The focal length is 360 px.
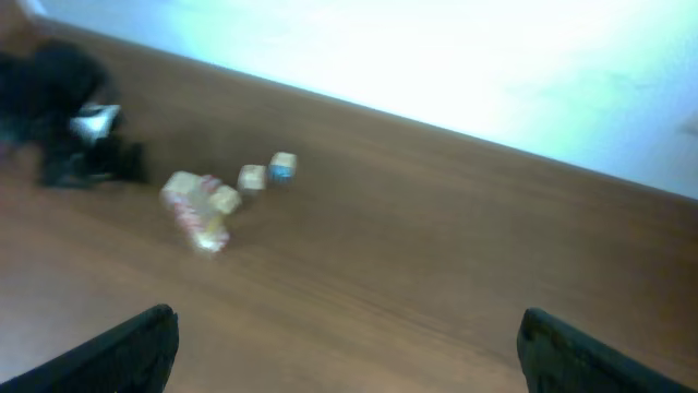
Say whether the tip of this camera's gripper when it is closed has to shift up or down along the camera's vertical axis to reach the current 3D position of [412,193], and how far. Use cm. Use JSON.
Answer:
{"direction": "up", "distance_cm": 3.8}

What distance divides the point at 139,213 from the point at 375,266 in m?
0.392

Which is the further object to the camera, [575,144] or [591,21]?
[575,144]

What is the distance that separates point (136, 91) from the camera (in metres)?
0.750

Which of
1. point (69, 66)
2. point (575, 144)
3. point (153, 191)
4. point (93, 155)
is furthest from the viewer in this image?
point (575, 144)

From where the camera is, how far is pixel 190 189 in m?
0.426

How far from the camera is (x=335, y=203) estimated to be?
1.990 feet

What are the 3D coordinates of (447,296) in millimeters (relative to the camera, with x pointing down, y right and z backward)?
(148, 150, -521)

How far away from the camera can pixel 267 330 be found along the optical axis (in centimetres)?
47.8

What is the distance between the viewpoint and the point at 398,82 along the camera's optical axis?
688mm

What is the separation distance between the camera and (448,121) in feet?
2.354

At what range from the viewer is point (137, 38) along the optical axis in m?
0.840

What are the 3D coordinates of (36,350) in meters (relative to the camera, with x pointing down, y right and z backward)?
(0.197, -0.394, -0.447)

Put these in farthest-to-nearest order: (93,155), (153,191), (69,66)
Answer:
1. (153,191)
2. (93,155)
3. (69,66)

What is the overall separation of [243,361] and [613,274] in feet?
1.884

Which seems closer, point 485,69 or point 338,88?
point 485,69

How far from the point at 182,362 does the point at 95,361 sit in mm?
453

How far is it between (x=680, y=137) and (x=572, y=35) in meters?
0.264

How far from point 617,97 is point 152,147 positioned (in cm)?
80.9

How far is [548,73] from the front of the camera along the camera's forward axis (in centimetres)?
57.5

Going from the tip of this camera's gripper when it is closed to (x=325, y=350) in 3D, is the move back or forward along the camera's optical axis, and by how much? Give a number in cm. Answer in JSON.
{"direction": "forward", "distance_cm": 37.2}

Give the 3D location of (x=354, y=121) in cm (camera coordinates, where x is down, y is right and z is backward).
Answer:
(-15.3, 1.9, -73.2)

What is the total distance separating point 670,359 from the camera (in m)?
0.485

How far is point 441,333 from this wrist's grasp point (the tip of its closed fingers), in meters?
0.443

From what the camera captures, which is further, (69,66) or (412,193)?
(412,193)

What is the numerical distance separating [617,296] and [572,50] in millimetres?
382

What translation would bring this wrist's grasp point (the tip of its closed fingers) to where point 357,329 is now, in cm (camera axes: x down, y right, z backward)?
(14.8, 1.6, -39.1)
